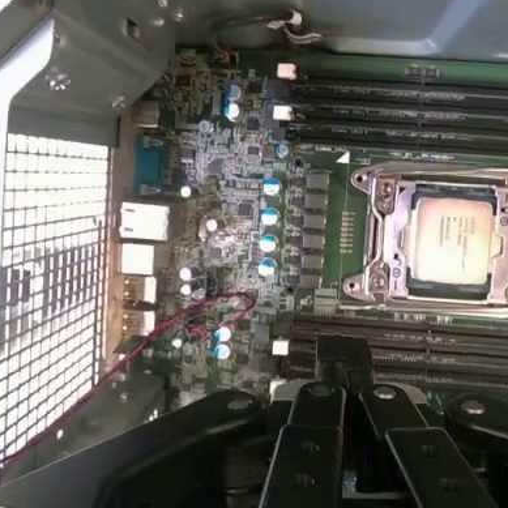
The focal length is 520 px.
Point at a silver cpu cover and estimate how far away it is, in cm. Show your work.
Pixel: (449, 234)
Endpoints: (444, 313), (453, 165)
Span in the image = sqrt((453 - 444)^2 + (313 - 165)^2) = 148 px
Real span ≈ 7.5 cm
Distance = focal length * real span / span in the image = 520 * 7.5 / 148 = 26.4 cm
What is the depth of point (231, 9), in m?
0.209
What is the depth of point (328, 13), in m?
0.214
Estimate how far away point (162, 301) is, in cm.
26.7
